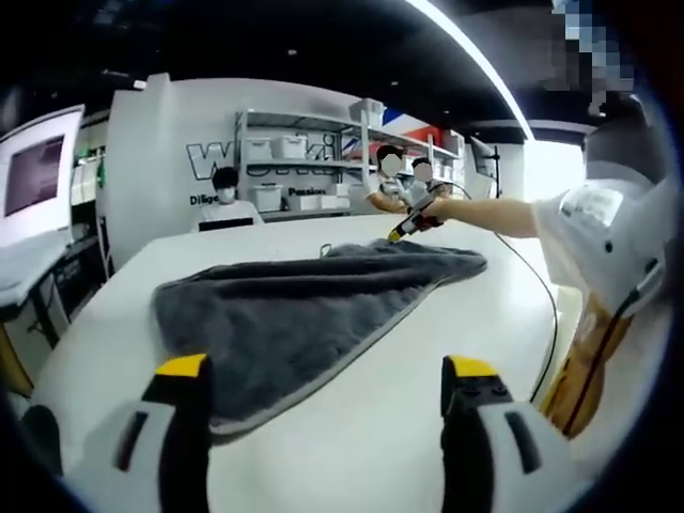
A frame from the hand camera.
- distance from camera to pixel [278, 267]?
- Around 382 mm.
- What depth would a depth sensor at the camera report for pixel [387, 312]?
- About 288 mm.
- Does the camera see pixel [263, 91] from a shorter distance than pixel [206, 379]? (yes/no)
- No
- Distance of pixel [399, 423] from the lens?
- Somewhere near 133 mm.
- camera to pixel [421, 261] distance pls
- Close to 437 mm.
